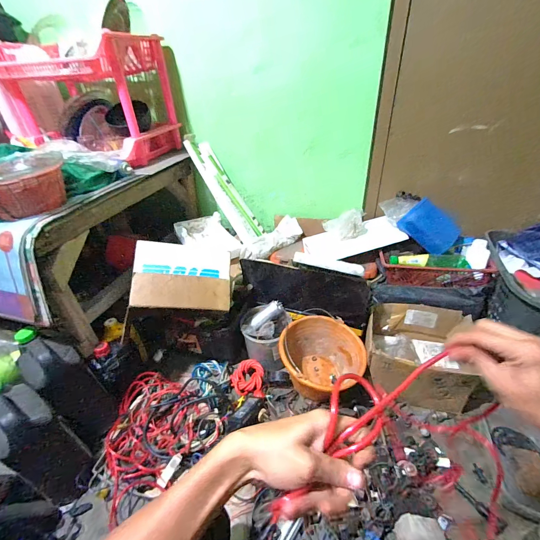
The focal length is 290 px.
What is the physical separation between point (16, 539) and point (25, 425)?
0.245 m

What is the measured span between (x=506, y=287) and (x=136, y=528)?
39.14 inches

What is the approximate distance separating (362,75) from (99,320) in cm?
112.2

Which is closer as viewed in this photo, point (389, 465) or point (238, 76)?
point (389, 465)

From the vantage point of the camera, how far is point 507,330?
0.312 meters

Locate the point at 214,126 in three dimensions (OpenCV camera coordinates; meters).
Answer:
(-0.218, -0.559, 1.123)

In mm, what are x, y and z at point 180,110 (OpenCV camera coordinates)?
(-334, -596, 1081)

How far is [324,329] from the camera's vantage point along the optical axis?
39.08 inches

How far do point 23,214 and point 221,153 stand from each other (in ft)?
2.331

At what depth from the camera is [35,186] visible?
2.135 ft

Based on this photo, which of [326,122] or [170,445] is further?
[326,122]

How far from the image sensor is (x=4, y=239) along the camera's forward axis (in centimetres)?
63.8

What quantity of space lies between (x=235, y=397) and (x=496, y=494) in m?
0.675

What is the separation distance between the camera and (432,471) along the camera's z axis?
70.9 cm

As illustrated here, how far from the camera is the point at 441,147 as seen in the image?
0.997 metres

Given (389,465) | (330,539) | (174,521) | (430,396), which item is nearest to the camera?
(174,521)

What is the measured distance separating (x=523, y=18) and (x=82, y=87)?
4.799ft

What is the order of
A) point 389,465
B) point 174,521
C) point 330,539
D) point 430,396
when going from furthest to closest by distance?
1. point 430,396
2. point 389,465
3. point 330,539
4. point 174,521

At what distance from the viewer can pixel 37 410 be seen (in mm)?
651

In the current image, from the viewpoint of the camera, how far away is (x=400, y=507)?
646 mm

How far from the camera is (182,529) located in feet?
0.800

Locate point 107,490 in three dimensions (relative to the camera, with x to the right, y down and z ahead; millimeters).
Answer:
(-396, 538, 704)
